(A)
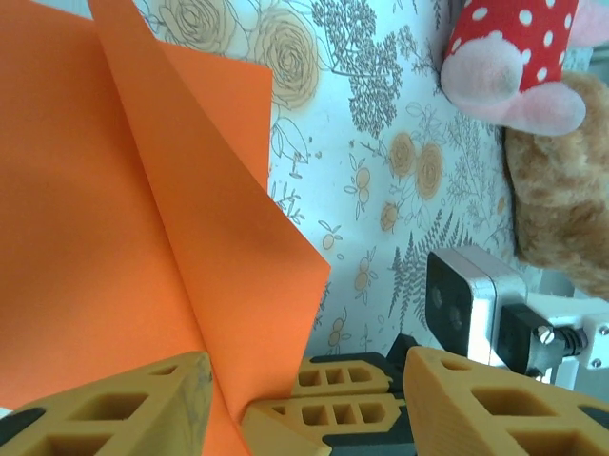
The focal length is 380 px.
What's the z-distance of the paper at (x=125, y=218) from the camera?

0.117m.

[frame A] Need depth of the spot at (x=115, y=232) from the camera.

0.116m.

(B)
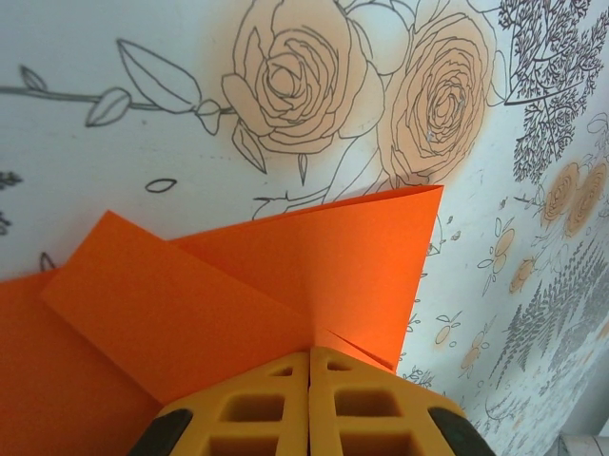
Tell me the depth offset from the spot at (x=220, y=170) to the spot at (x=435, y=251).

0.052m.

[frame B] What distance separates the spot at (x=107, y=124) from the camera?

0.048m.

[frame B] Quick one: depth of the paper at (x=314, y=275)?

0.080m.

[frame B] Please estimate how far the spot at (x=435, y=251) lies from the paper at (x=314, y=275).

0.049m.

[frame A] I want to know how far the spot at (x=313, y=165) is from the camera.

0.178m.

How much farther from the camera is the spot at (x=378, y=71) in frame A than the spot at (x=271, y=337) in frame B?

0.124m.

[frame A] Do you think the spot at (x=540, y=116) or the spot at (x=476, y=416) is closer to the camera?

The spot at (x=476, y=416).

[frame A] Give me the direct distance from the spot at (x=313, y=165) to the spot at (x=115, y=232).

0.094m.

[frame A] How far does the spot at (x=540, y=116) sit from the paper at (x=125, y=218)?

0.242m.

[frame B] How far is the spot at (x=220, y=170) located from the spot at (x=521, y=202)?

0.122m.

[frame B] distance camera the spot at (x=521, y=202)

0.137m.

